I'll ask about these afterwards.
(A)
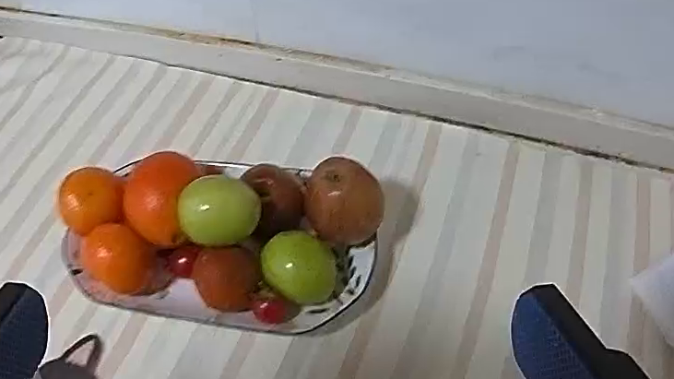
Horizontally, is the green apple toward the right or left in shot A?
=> left
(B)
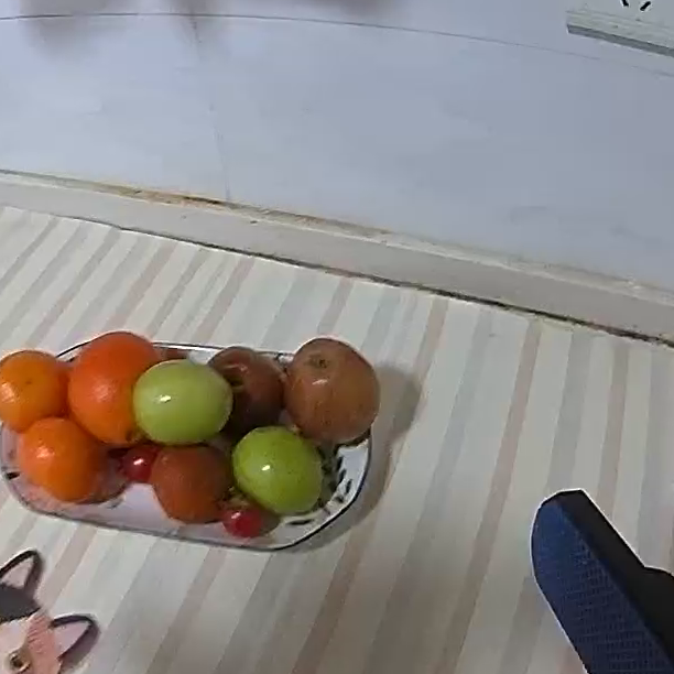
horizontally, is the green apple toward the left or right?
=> left
